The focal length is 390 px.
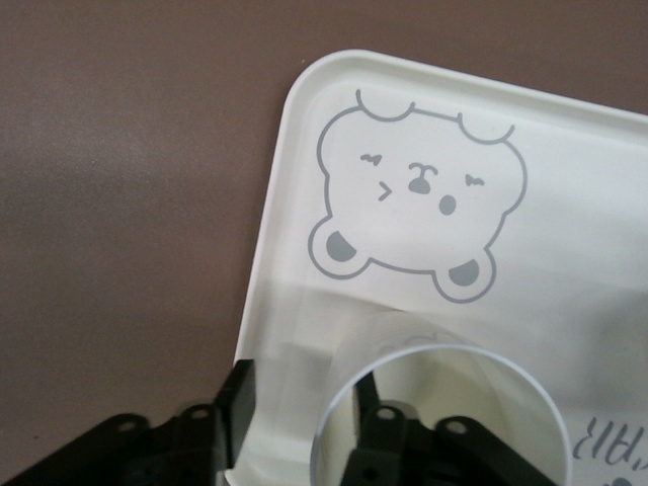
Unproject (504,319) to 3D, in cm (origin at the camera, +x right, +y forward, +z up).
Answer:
(8.9, 19.6, -3.6)

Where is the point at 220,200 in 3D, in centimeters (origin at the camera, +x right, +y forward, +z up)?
(-5.2, 19.1, 2.3)

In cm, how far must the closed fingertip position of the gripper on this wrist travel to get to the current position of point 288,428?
4.3

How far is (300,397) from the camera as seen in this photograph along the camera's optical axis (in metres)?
0.20

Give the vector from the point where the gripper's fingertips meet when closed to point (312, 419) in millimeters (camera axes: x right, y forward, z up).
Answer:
(3, 32, -24)

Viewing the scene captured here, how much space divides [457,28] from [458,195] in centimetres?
8.1

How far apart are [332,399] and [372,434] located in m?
0.02

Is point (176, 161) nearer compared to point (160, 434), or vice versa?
point (160, 434)

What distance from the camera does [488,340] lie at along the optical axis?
197 mm

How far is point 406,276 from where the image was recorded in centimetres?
19.3

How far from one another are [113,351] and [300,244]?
4.26 inches

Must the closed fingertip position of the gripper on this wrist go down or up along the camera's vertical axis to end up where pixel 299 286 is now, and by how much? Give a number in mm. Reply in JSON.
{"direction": "up", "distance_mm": 43}

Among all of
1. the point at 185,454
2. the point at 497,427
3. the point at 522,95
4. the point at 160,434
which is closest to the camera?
the point at 185,454

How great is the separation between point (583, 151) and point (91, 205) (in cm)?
24.2

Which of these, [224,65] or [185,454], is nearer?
[185,454]

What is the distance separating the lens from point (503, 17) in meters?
0.19

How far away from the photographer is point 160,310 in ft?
0.64

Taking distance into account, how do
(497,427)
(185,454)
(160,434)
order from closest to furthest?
(185,454) < (160,434) < (497,427)

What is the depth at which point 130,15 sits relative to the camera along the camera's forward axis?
184 mm

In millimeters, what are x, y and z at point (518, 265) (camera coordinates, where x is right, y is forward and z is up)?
(95, 194, -9)

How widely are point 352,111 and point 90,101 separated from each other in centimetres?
12.6

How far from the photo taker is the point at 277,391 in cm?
19.4

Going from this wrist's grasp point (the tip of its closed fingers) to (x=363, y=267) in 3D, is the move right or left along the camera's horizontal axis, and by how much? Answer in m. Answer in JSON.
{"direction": "right", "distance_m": 0.028}

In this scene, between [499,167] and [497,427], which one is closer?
[497,427]

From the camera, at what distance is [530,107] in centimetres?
18.7

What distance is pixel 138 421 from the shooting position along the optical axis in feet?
0.37

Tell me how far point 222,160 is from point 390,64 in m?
0.09
